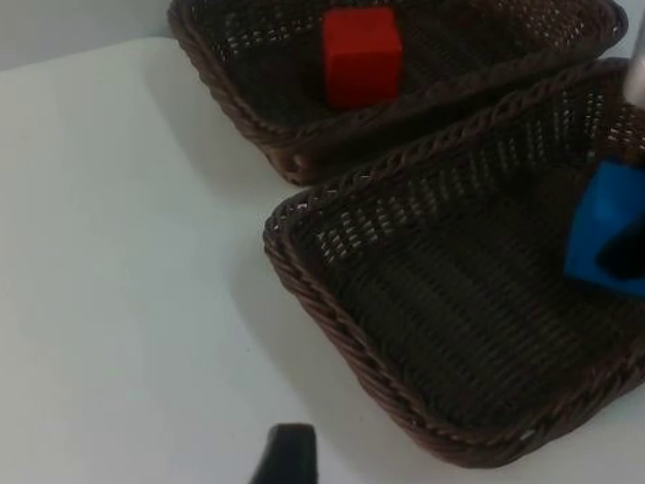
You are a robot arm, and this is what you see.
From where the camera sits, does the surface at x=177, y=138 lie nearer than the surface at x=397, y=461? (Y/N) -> N
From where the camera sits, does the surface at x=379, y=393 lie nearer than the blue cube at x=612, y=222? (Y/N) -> Y
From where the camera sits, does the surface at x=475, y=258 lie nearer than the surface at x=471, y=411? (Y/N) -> N
